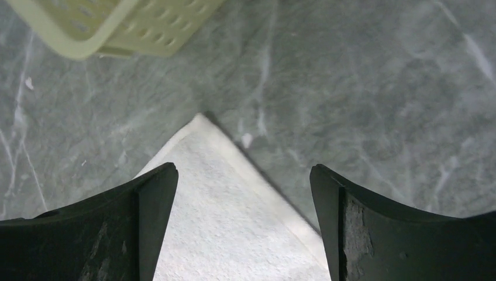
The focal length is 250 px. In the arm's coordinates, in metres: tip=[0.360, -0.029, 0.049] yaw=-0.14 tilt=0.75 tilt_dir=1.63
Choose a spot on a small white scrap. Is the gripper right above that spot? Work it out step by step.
Small white scrap: at (28, 82)
Spot straight below the gripper: (256, 156)
Offset right in the picture ≈ -0.199 m
Offset up in the picture ≈ 0.058 m
Picture right, in the arm's axes = (cos(yaw), sin(yaw)) = (cos(-0.14), sin(-0.14)) = (0.990, -0.140)
Picture up, in the arm's axes = (-sin(yaw), cos(yaw)) = (0.140, 0.990)
Move = offset right × picture right + offset up × picture up = -0.199 × (0.990, -0.140) + 0.058 × (0.140, 0.990) = (-0.189, 0.085) m
Goal = tip + move = (0.360, -0.029) + (-0.189, 0.085) = (0.171, 0.056) m
Length of the move = √((-0.189)² + 0.085²) = 0.207 m
Lined up (within 0.02 m)? 0.207 ≥ 0.02, so no
